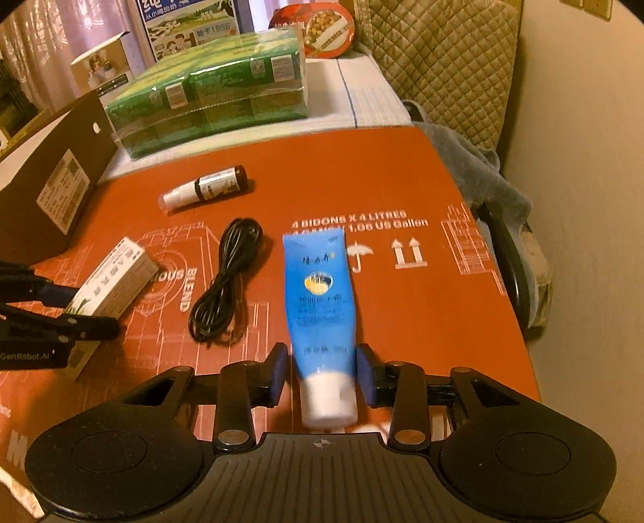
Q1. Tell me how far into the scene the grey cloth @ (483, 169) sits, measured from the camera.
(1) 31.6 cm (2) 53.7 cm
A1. 2

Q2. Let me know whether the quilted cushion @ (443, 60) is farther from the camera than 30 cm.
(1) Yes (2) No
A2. 1

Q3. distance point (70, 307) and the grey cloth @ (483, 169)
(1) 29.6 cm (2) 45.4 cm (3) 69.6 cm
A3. 3

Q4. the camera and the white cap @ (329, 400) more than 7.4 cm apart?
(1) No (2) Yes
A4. 2

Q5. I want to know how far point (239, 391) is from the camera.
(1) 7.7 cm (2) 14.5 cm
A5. 1

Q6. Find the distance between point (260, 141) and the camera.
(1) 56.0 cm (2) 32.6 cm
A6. 2

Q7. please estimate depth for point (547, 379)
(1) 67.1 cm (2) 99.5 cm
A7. 1

